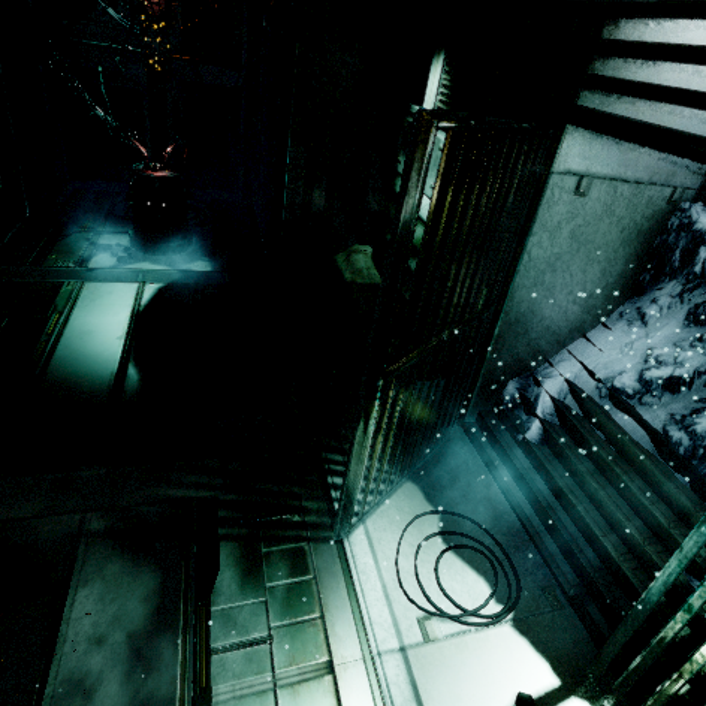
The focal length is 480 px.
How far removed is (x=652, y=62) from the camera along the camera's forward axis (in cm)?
319

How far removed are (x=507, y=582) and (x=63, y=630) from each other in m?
2.86

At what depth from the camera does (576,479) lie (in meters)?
4.00

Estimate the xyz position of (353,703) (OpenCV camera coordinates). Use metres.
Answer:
(0.02, 1.97, 2.86)

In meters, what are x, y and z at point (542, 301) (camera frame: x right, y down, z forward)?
(1.73, -0.48, 4.24)

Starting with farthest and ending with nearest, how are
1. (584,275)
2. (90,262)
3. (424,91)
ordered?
1. (90,262)
2. (424,91)
3. (584,275)

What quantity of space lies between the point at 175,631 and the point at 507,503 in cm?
269

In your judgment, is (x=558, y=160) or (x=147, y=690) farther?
(x=558, y=160)

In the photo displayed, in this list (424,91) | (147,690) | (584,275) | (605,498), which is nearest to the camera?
(147,690)

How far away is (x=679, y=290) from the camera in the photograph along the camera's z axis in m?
4.02

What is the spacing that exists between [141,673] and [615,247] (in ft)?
15.1

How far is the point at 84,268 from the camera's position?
6521 mm

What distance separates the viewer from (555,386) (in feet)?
14.8

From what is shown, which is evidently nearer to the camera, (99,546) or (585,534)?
(99,546)

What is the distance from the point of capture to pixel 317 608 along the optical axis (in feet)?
10.7

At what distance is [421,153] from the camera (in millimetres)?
2112

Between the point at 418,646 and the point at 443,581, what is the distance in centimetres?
50

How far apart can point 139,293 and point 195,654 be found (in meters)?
4.44

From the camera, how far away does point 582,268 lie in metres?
4.14

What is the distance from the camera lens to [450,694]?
2.96 meters

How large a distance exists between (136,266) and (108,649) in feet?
17.7

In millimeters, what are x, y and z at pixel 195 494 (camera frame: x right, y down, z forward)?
(-1209, 1079, 3861)

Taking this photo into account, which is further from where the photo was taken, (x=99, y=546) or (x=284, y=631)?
(x=99, y=546)
